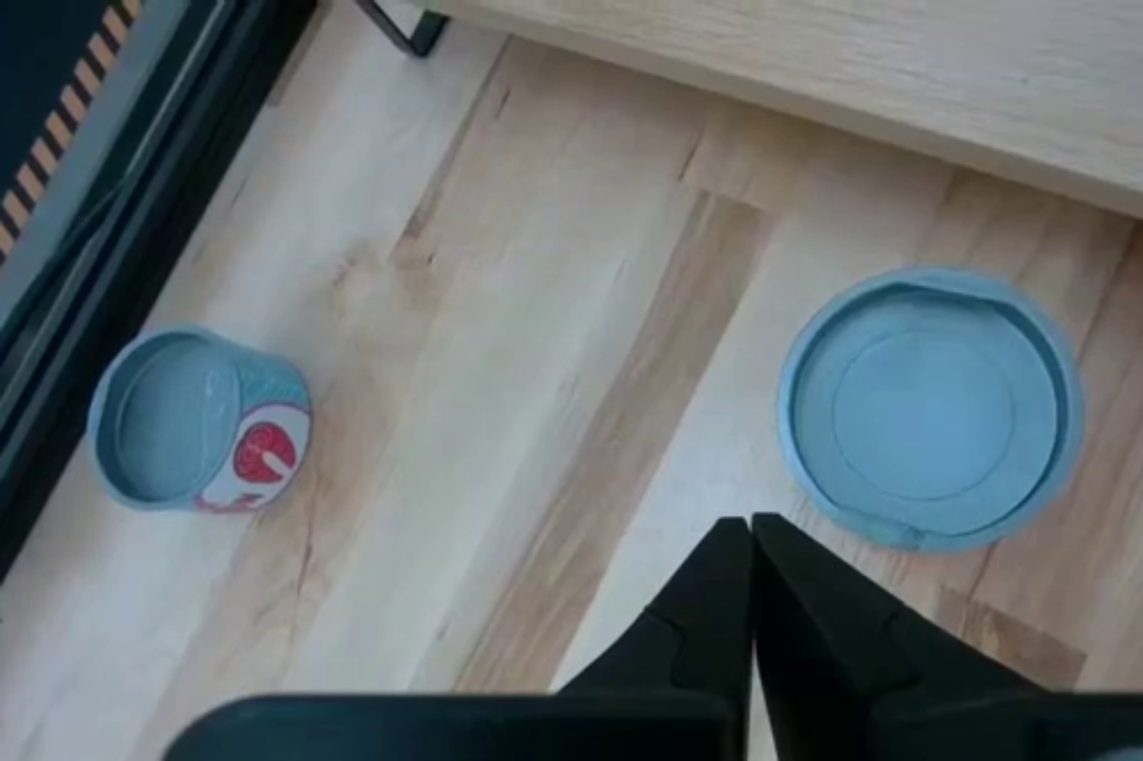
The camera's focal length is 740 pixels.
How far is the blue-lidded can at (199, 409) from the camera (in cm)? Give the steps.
Real size ≈ 6.2 cm
Edges: (194, 509), (204, 329)
Size in the image = √((204 − 194)² + (509 − 329)²) = 180 px
Distance from the camera = focal length × real size / size in the image = 740 × 6.2 / 180 = 25.5 cm
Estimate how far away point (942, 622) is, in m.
0.207
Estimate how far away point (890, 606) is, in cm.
7.4
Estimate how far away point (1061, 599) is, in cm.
20.0
